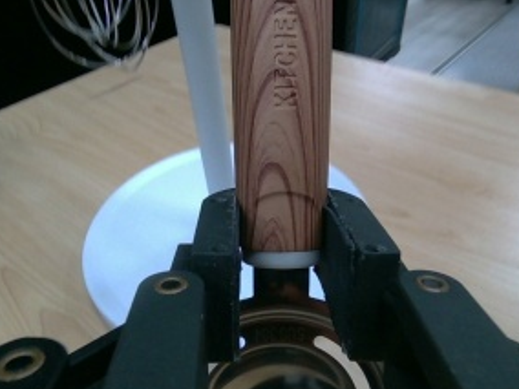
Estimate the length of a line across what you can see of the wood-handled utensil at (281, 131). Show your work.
Physical size ≈ 2.3 cm
Edge pixels: (234, 131), (328, 131)
Size in pixels = 328 − 234 = 94 px
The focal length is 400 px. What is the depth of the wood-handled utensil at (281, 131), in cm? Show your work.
Depth = focal length × physical size / size in pixels = 400 × 2.3 / 94 = 9.8 cm
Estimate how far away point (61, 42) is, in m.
1.146
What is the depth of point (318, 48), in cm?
9.1
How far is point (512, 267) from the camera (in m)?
0.258
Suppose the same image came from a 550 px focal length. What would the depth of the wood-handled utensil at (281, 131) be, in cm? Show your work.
Depth = focal length × physical size / size in pixels = 550 × 2.3 / 94 = 13.5 cm
